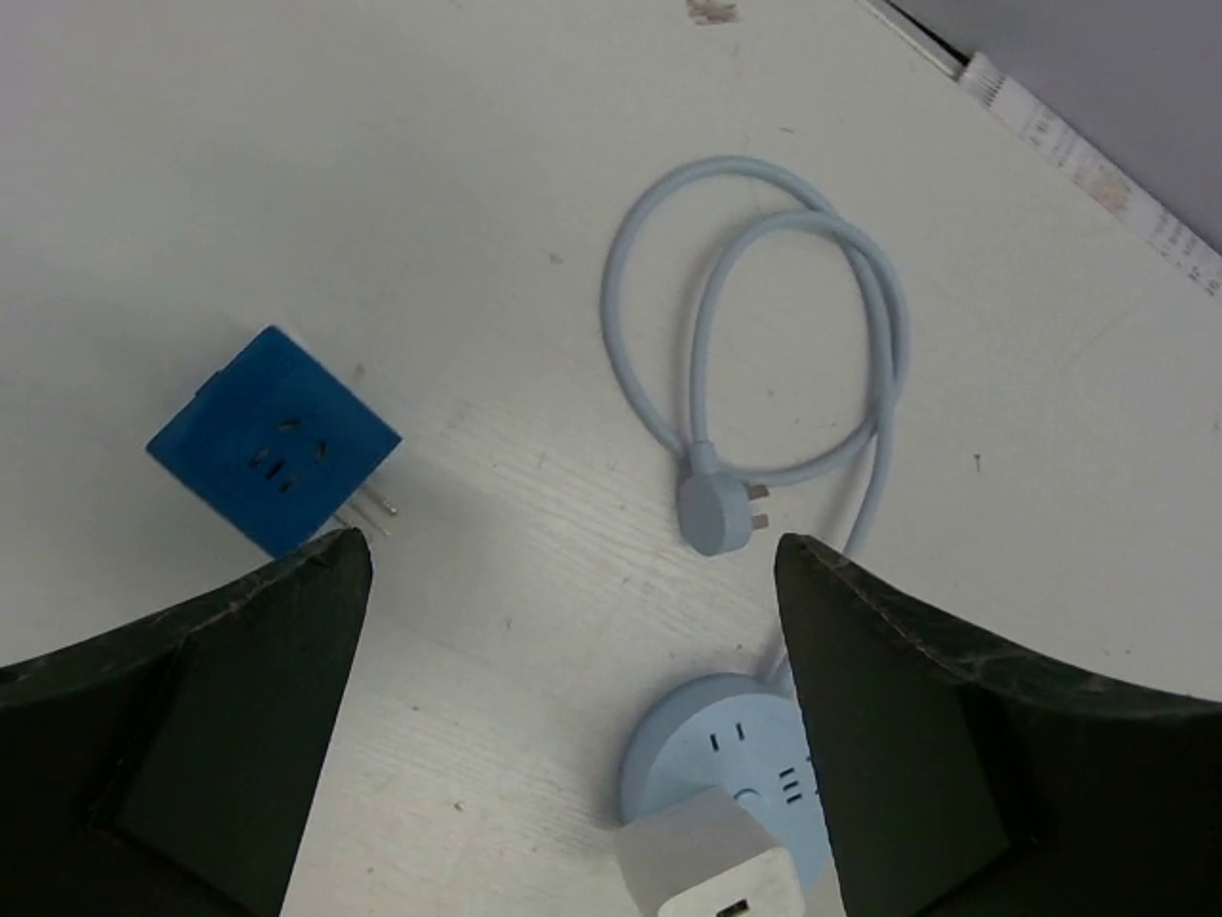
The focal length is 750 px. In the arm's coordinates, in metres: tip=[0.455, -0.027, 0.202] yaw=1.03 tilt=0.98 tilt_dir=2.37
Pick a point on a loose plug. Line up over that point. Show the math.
Loose plug: pixel (720, 511)
Spot straight below the gripper: (451, 525)
Gap right in the picture ≈ 0.110 m
Gap up in the picture ≈ 0.007 m
Picture right, in the arm's axes = (cos(yaw), sin(yaw)) = (cos(1.03), sin(1.03)) = (0.515, 0.857)
Picture up, in the arm's axes = (-sin(yaw), cos(yaw)) = (-0.857, 0.515)
Move = gap right × picture right + gap up × picture up = 0.110 × (0.515, 0.857) + 0.007 × (-0.857, 0.515) = (0.051, 0.098) m
New position = tip + move = (0.455, -0.027) + (0.051, 0.098) = (0.506, 0.071) m
Length of the move = √(0.051² + 0.098²) = 0.110 m
Lined up already (within 0.02 m)? 0.110 ≥ 0.02, so no
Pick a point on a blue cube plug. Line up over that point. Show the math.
Blue cube plug: pixel (273, 444)
Spot straight below the gripper: (451, 525)
Gap right in the picture ≈ -0.067 m
Gap up in the picture ≈ 0.028 m
Picture right, in the arm's axes = (cos(yaw), sin(yaw)) = (cos(1.03), sin(1.03)) = (0.515, 0.857)
Picture up, in the arm's axes = (-sin(yaw), cos(yaw)) = (-0.857, 0.515)
Move = gap right × picture right + gap up × picture up = -0.067 × (0.515, 0.857) + 0.028 × (-0.857, 0.515) = (-0.059, -0.043) m
New position = tip + move = (0.455, -0.027) + (-0.059, -0.043) = (0.396, -0.070) m
Length of the move = √((-0.059)² + (-0.043)²) = 0.073 m
Lined up already (within 0.02 m)? 0.073 ≥ 0.02, so no
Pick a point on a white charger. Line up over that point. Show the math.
White charger: pixel (716, 870)
Spot straight below the gripper: (451, 525)
Gap right in the picture ≈ 0.085 m
Gap up in the picture ≈ -0.122 m
Picture right, in the arm's axes = (cos(yaw), sin(yaw)) = (cos(1.03), sin(1.03)) = (0.515, 0.857)
Picture up, in the arm's axes = (-sin(yaw), cos(yaw)) = (-0.857, 0.515)
Move = gap right × picture right + gap up × picture up = 0.085 × (0.515, 0.857) + (-0.122) × (-0.857, 0.515) = (0.148, 0.010) m
New position = tip + move = (0.455, -0.027) + (0.148, 0.010) = (0.603, -0.017) m
Length of the move = √(0.148² + 0.010²) = 0.148 m
Lined up already (within 0.02 m)? 0.148 ≥ 0.02, so no
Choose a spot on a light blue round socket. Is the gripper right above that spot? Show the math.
Light blue round socket: pixel (726, 749)
Spot straight below the gripper: (451, 525)
Gap right in the picture ≈ 0.115 m
Gap up in the picture ≈ -0.097 m
Picture right, in the arm's axes = (cos(yaw), sin(yaw)) = (cos(1.03), sin(1.03)) = (0.515, 0.857)
Picture up, in the arm's axes = (-sin(yaw), cos(yaw)) = (-0.857, 0.515)
Move = gap right × picture right + gap up × picture up = 0.115 × (0.515, 0.857) + (-0.097) × (-0.857, 0.515) = (0.142, 0.049) m
New position = tip + move = (0.455, -0.027) + (0.142, 0.049) = (0.597, 0.022) m
Length of the move = √(0.142² + 0.049²) = 0.150 m
Lined up (within 0.02 m)? 0.150 ≥ 0.02, so no
